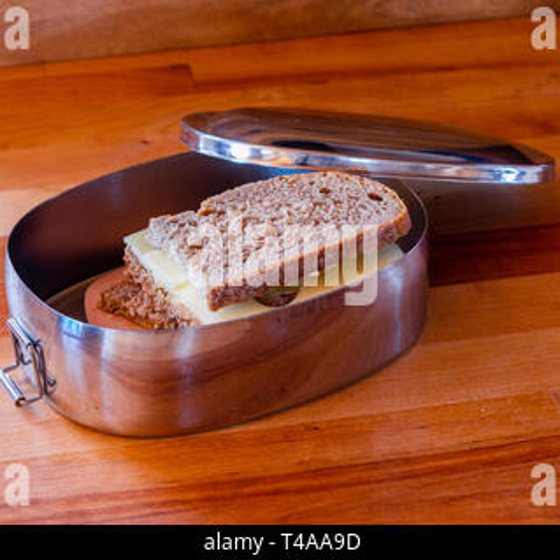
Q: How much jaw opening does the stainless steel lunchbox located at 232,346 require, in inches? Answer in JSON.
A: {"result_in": 4.7}
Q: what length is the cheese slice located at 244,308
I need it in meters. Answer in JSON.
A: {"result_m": 0.103}
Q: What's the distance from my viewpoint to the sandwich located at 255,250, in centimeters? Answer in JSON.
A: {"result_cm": 59.9}
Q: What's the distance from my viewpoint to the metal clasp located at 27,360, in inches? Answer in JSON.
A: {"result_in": 23.5}
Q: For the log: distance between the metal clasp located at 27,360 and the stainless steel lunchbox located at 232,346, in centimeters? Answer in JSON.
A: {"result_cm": 9.4}
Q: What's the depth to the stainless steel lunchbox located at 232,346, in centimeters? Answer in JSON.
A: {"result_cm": 55.1}
